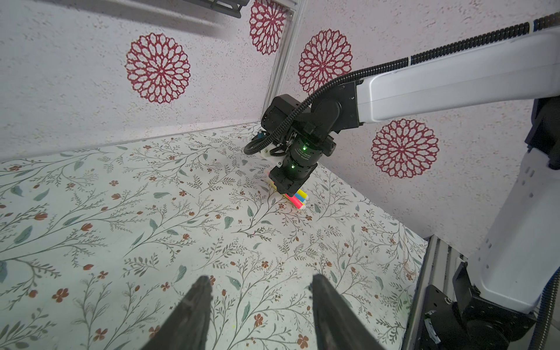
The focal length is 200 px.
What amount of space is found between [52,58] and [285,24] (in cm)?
68.1

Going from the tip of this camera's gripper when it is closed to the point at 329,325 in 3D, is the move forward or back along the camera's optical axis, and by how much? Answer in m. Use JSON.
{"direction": "back", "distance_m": 0.021}

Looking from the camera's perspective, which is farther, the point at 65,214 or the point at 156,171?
the point at 156,171

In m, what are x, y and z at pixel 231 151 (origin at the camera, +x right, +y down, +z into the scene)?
(-0.105, -0.066, 0.641)

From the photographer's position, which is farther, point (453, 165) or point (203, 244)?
point (453, 165)

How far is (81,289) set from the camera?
277 millimetres

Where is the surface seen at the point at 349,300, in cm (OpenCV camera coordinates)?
(16.3, 22.7, 37.1)

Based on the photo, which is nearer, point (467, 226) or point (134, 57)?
point (134, 57)

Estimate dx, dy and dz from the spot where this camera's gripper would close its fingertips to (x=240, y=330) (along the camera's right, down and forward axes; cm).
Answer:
(-3.3, 16.8, 19.8)

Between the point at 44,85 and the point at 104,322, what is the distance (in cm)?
45.8

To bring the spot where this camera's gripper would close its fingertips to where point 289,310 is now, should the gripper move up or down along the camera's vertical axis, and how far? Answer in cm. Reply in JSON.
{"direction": "down", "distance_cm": 16.5}

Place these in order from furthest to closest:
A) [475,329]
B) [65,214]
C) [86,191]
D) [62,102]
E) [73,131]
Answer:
[73,131] > [62,102] > [86,191] > [65,214] > [475,329]

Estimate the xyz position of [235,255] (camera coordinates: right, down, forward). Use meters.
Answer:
(-0.055, 0.148, 0.377)

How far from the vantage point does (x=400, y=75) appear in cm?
23.8

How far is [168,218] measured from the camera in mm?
397

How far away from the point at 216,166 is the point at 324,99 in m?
0.366

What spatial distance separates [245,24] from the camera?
0.632m

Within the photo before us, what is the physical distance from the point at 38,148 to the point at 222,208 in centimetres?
44.1

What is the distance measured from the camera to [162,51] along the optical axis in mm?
519

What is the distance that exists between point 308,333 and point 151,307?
0.797 ft

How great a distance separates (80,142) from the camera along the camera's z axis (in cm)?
49.8

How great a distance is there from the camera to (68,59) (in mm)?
411

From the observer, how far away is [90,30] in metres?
0.410

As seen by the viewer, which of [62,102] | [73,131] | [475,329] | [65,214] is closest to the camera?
[475,329]

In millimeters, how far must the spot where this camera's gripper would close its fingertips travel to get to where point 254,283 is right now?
286

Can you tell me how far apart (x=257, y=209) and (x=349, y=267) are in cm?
23.8

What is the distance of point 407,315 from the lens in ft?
1.250
